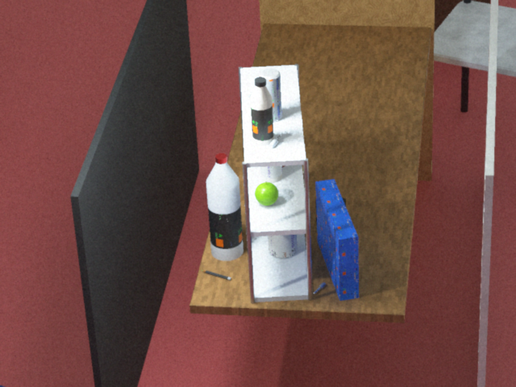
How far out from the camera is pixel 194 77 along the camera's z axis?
6677mm

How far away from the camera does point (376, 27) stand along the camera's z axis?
223.31 inches

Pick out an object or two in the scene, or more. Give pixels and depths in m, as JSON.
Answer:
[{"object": "box", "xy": [337, 239], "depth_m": 4.358}]

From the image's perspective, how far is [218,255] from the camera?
4.619 meters

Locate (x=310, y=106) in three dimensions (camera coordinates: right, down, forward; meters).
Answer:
(0.164, -0.269, 5.270)

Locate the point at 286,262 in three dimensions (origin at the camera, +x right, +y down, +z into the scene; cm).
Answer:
(7.7, 18.6, 457.8)

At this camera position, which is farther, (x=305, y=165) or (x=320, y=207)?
(x=320, y=207)

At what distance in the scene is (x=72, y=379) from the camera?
519.0 centimetres

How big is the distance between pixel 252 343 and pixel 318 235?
0.769 metres

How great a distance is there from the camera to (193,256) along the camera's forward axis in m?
5.689

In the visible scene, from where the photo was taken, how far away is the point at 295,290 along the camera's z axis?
14.676 ft

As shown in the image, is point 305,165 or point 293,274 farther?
point 293,274

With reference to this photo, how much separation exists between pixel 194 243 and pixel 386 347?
2.793ft

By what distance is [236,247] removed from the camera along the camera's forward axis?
15.116 ft

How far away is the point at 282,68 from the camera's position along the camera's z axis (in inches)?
181.08

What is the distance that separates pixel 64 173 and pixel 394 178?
1.647 meters

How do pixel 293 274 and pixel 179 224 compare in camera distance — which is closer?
pixel 293 274

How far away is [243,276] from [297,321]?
33.68 inches
